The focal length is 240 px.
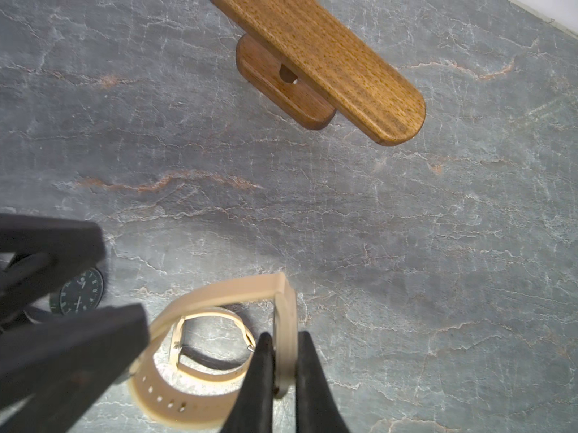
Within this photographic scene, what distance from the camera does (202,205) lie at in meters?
0.24

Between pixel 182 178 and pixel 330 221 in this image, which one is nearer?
pixel 182 178

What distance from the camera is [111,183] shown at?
22.7 cm

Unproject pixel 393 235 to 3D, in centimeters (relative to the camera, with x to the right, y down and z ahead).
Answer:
(11.8, 2.0, 28.3)

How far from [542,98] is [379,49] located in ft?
0.87

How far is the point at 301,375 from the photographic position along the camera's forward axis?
7.6 centimetres

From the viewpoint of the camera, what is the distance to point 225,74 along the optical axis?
0.27 metres

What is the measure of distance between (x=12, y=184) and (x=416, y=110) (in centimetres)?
36.2

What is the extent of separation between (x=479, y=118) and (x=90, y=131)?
0.47m

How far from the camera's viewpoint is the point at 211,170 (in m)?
0.25

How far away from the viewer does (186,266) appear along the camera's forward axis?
0.23m

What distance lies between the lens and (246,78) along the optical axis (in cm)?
26.9

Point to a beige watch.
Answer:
[217,292]

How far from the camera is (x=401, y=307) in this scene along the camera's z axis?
27.2 centimetres

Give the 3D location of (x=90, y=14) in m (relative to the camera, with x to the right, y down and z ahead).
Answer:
(-0.211, -0.199, 0.245)

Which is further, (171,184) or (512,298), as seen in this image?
(512,298)

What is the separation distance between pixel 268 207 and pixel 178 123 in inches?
4.90

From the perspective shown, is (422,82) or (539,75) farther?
(539,75)

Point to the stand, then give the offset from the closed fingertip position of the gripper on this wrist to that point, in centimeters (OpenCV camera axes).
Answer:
[325,64], offset (3.3, -16.7, 10.4)
